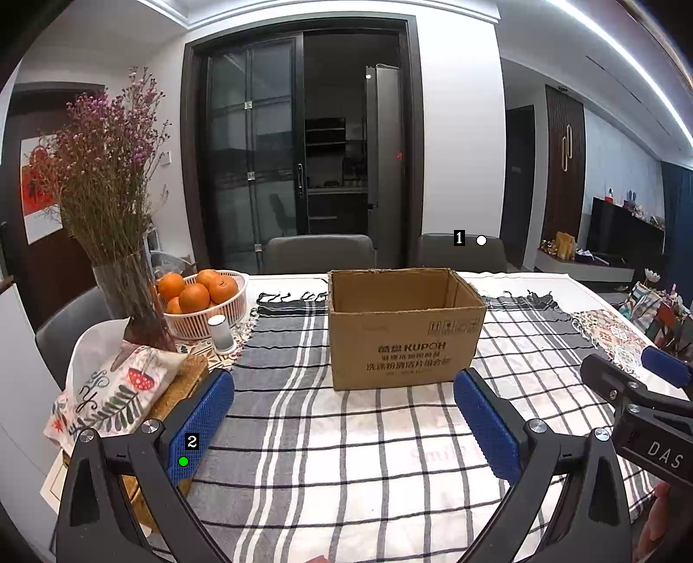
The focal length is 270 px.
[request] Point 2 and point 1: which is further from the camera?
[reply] Point 1.
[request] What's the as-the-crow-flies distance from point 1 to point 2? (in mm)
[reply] 1052 mm.
